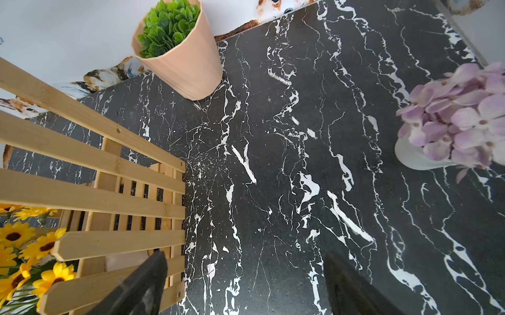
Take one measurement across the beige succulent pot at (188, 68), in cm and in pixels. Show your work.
Physical size ≈ 12.5 cm
Edge pixels: (144, 66), (215, 42)
Size in pixels = √((215 - 144)² + (66 - 42)²) = 75 px
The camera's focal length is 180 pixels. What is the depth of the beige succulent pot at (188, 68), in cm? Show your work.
Depth = focal length × physical size / size in pixels = 180 × 12.5 / 75 = 30.0 cm
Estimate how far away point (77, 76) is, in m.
0.495
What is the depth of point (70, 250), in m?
0.150
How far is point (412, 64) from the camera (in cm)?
27.1
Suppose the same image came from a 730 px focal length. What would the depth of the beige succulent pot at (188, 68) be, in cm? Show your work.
Depth = focal length × physical size / size in pixels = 730 × 12.5 / 75 = 121.7 cm
